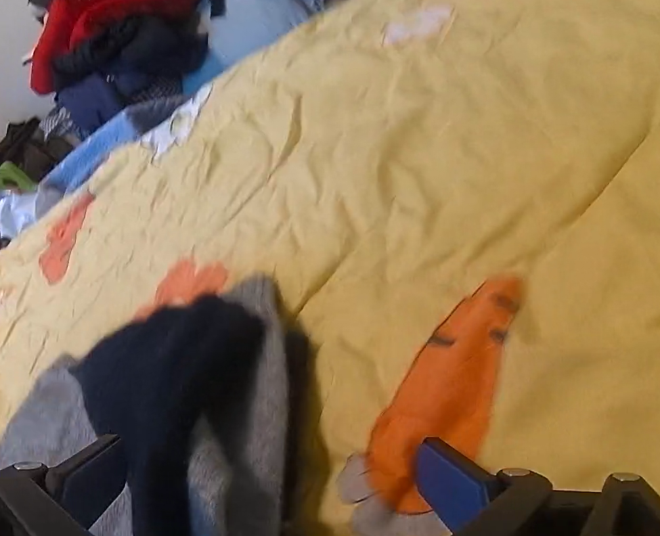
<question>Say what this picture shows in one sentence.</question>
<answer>A gripper is over a yellow bedspread with carrot and flower designs, near a grey and navy piece of fabric, with a heap of clothes in the background.</answer>
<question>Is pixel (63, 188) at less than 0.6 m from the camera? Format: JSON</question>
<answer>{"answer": false}</answer>
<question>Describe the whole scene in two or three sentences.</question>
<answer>A wrinkled yellow cloth decorated with orange carrot and flower shapes covers most of the view. A grey and dark navy piece of fabric lies on it at the lower left, between the jaws of a gripper at the bottom edge. In the upper left background there is a pile of clothes in red, black and blue.</answer>
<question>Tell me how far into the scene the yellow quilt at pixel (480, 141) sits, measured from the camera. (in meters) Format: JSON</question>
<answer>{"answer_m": 0.230}</answer>
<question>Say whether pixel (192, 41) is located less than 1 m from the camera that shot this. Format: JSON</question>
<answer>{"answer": false}</answer>
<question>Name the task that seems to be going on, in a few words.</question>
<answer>Probably picking up or handling clothing.</answer>
